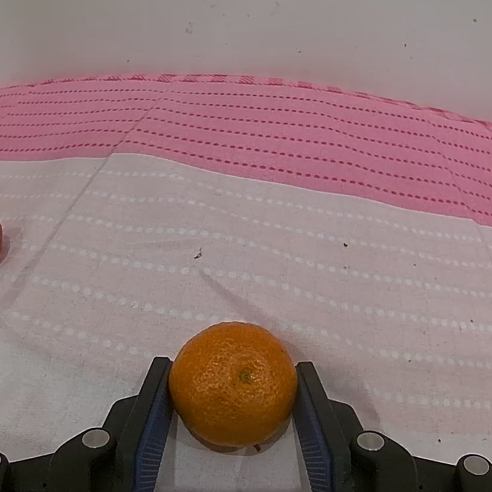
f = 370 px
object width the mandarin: 3.8 centimeters
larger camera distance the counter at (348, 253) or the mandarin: The counter
